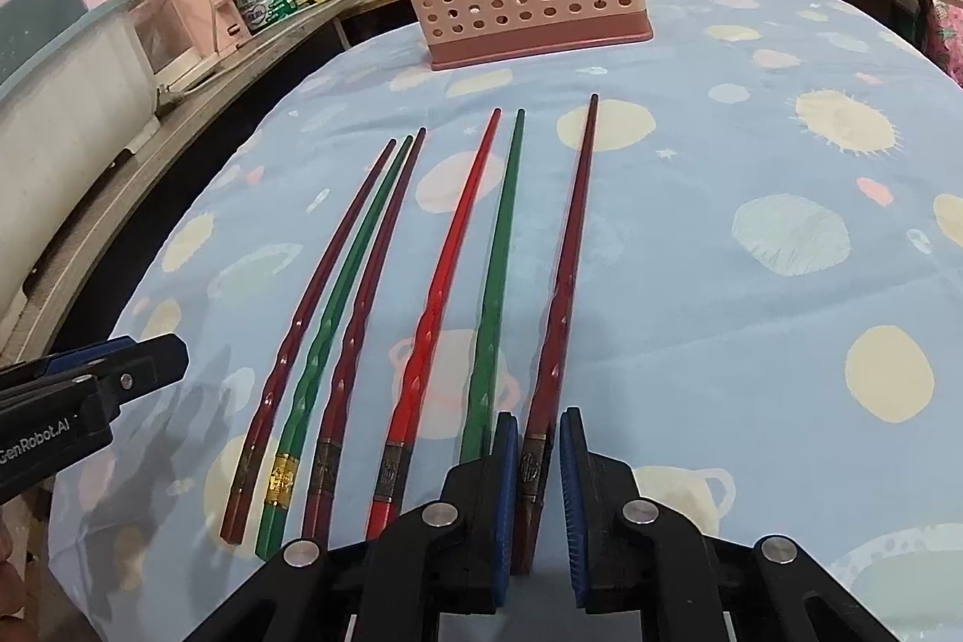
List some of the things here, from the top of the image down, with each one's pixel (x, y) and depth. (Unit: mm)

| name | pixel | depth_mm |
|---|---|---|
| green chopstick | [482, 380] | 143 |
| dark red chopstick | [536, 446] | 128 |
| bright red chopstick | [392, 473] | 128 |
| dark red chopstick | [319, 504] | 126 |
| green chopstick | [276, 505] | 129 |

